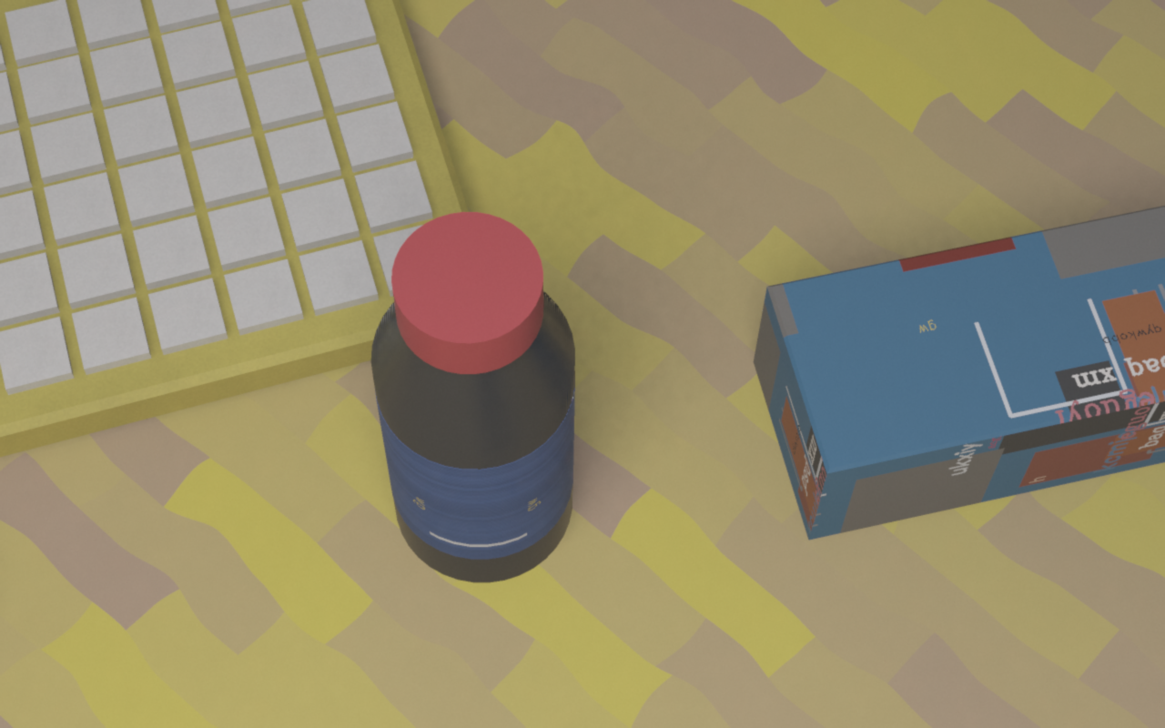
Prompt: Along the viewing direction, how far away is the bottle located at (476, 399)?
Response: 42.5cm

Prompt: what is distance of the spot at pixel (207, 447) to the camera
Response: 51.6cm

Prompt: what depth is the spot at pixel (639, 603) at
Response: 49.8cm

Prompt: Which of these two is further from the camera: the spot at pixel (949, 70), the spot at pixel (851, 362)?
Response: The spot at pixel (949, 70)

